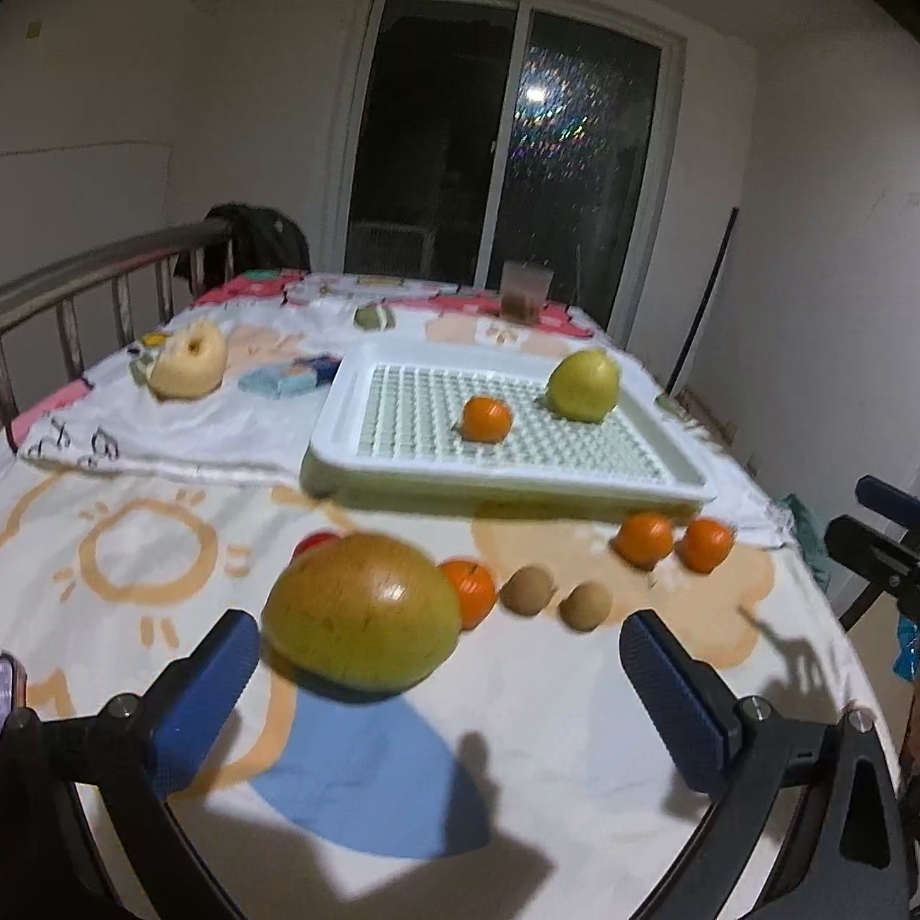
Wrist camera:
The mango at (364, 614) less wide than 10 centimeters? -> Yep.
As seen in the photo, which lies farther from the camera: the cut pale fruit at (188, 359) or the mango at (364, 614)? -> The cut pale fruit.
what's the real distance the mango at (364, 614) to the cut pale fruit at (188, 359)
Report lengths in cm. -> 32.0 centimeters.
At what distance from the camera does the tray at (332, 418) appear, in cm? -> 30.0 centimeters.
